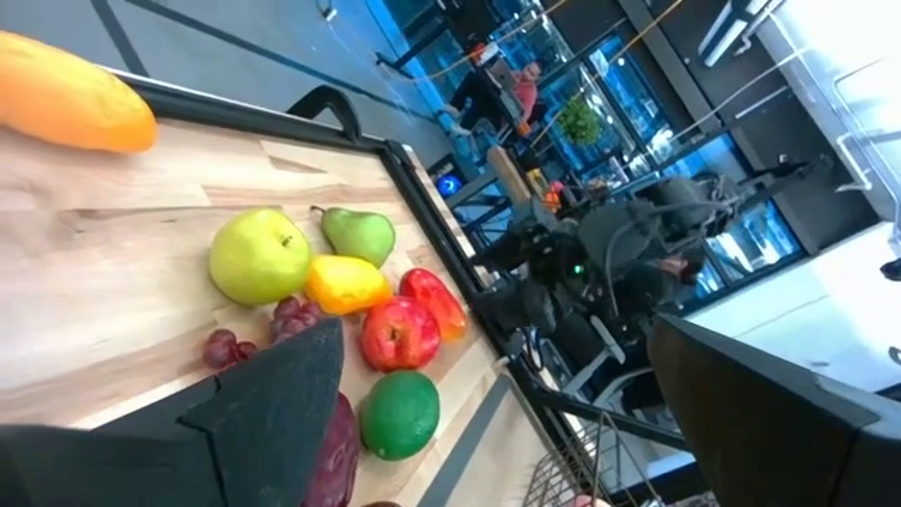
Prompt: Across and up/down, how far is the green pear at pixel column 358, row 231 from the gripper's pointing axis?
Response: 12.0 centimeters to the left / 9.1 centimeters down.

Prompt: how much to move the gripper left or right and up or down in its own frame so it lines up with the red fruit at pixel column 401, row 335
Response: 6.4 centimeters to the left / 17.2 centimeters down.

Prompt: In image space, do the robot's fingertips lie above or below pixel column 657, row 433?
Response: Above.

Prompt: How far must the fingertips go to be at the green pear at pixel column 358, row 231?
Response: 42.2 centimeters.

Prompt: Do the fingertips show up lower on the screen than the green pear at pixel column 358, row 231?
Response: Yes.

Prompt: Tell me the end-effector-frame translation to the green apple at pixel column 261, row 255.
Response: 16.0 centimeters to the left / 6.2 centimeters down / 23.3 centimeters forward.

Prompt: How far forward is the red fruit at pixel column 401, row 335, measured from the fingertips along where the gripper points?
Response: 30.4 centimeters.

